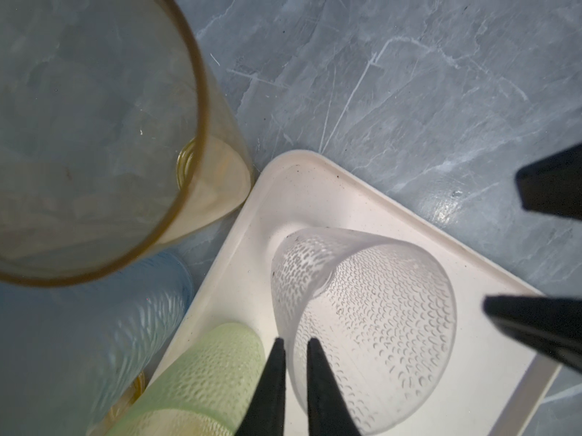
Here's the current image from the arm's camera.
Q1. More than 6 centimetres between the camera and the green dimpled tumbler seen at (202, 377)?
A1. Yes.

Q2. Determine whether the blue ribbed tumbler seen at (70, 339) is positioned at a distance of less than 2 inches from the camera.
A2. No.

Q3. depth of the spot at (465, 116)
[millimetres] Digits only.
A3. 191

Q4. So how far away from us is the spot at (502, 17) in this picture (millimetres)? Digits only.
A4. 186

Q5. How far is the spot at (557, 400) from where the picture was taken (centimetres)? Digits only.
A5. 20.1

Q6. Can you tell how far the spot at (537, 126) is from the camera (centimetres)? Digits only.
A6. 19.0

